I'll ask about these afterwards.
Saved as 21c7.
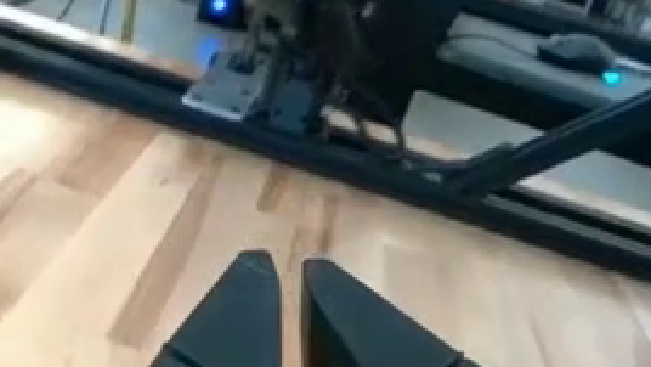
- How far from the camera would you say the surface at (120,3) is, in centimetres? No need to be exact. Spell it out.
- One hundred thirteen centimetres.
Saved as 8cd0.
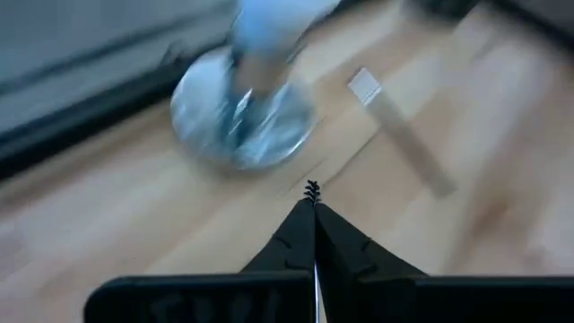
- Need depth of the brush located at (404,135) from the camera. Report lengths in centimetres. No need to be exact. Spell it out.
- Twenty-seven centimetres.
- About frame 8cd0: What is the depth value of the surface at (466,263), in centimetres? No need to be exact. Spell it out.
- Twenty-one centimetres.
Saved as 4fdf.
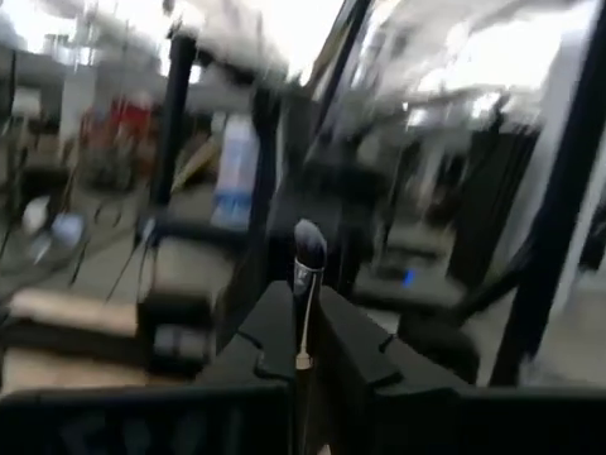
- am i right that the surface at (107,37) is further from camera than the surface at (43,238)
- Yes.
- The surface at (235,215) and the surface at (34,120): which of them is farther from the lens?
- The surface at (34,120).
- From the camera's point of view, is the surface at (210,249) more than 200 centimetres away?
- No.
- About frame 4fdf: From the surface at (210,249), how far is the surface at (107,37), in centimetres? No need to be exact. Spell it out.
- Four hundred twenty-five centimetres.
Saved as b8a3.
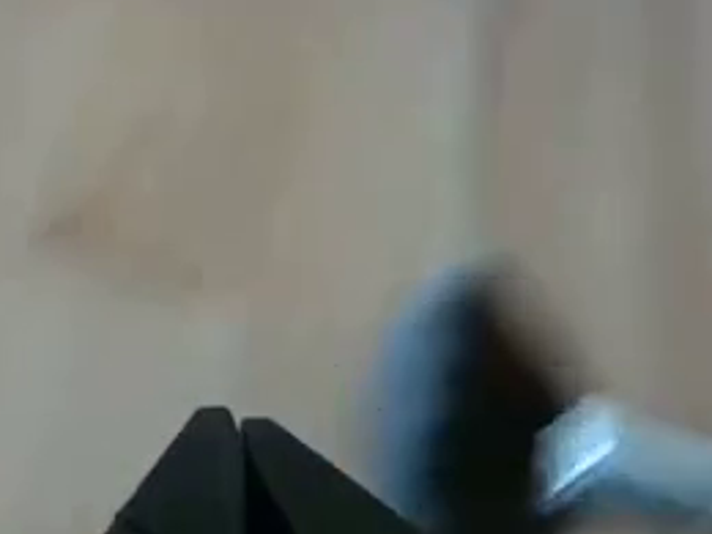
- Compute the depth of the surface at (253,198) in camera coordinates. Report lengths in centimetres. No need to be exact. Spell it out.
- Twenty centimetres.
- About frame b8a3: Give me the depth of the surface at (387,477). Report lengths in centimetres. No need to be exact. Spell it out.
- Nineteen centimetres.
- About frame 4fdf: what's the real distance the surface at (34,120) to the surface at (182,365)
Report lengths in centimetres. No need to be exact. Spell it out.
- Four hundred thirty-four centimetres.
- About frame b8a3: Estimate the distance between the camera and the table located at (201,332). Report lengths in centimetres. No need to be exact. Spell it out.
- Nineteen centimetres.
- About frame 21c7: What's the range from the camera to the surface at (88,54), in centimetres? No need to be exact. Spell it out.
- Sixty-four centimetres.
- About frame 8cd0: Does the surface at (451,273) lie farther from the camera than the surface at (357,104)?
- No.
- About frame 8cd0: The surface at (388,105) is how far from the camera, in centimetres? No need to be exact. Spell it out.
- Twenty-nine centimetres.
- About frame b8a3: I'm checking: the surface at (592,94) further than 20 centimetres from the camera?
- Yes.
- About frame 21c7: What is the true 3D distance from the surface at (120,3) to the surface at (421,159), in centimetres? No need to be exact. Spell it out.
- Sixty-seven centimetres.
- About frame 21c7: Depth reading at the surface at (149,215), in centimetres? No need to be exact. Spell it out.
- Forty-six centimetres.
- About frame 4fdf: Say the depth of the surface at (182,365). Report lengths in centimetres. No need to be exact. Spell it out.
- Fifty-five centimetres.
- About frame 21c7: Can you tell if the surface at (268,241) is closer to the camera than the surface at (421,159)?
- Yes.
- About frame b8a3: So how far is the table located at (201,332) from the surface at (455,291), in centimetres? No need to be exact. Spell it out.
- Six centimetres.
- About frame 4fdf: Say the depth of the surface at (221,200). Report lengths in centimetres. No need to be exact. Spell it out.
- Eighty-six centimetres.
